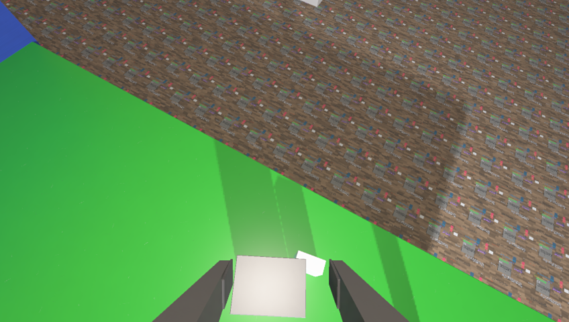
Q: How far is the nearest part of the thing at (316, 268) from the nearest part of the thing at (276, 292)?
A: 0.7 cm
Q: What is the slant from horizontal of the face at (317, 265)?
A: 0°
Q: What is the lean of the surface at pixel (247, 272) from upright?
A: 90°
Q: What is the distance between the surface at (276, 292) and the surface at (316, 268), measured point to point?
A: 18.7 cm
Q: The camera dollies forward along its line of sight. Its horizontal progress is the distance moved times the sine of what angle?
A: 26°
